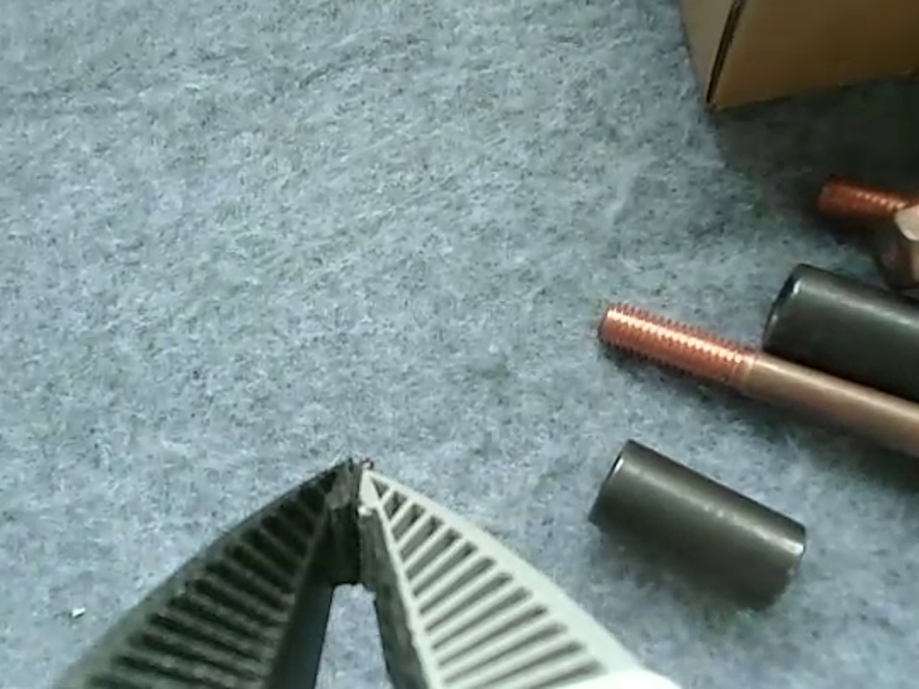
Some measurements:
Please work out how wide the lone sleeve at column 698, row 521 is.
1.5 centimeters
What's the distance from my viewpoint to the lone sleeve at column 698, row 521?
13.7 centimeters
